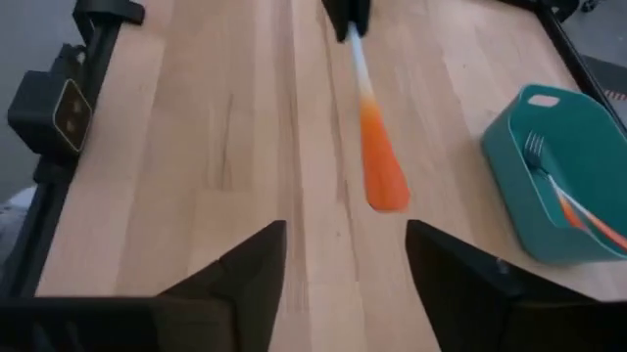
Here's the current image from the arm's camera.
[request] Compute the norm of the vector from the point at (403, 301) to the point at (265, 259). (Unit: centimeters) Digits only.
[reply] 24.1
[request] Where along the depth axis is the point at (34, 207), counting from the camera in centimeters? Digits only.
[reply] 22.9
[request] So how far away from us is the point at (265, 259) in this picture in centimeters? Digits only.
[reply] 7.8
